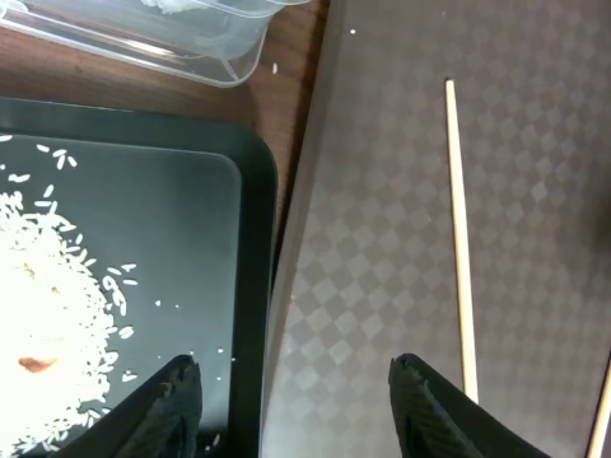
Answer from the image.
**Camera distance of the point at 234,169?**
About 22.2 cm.

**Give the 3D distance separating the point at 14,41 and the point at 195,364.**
About 18.1 cm.

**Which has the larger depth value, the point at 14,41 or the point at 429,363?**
The point at 429,363.

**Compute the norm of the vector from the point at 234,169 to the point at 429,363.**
About 17.4 cm.

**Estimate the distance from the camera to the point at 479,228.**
About 27.5 cm.

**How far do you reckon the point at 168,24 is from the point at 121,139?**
About 6.2 cm.

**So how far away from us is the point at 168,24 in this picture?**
About 20.2 cm.

